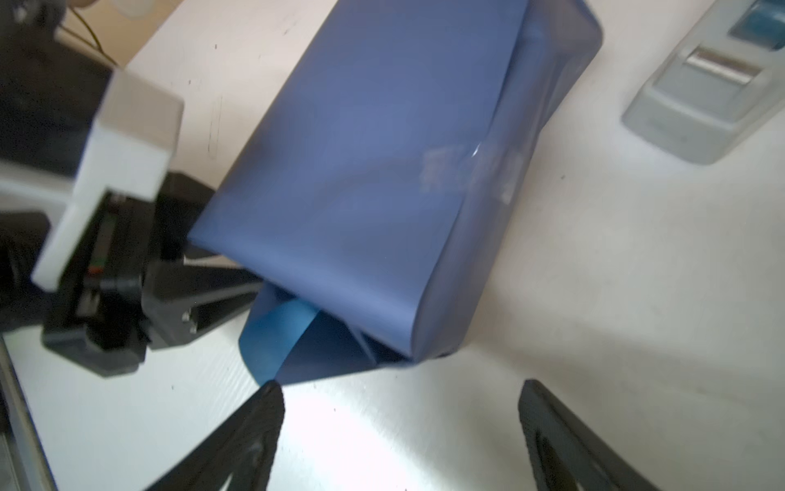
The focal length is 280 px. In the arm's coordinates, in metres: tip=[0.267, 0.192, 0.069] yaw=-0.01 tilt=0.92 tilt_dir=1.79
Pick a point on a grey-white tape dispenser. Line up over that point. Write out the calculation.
Grey-white tape dispenser: at (714, 85)
Spot straight below the gripper: (431, 388)
Error right in the image ~ 0.145 m
Error up in the image ~ 0.122 m
Image right, in the arm's axes = (cos(yaw), sin(yaw)) = (cos(-0.01), sin(-0.01)) = (1.000, -0.010)
Image up, in the arm's axes = (-sin(yaw), cos(yaw)) = (0.010, 1.000)
Move = error right * image right + error up * image up = 0.145 * (1.000, -0.010) + 0.122 * (0.010, 1.000) = (0.146, 0.121) m
Goal = tip + move = (0.267, 0.192) + (0.146, 0.121) = (0.413, 0.313) m
Distance to move = sqrt(0.146**2 + 0.121**2) = 0.190 m
Lined up before moving (within 0.02 m)? 0.190 >= 0.02, so no
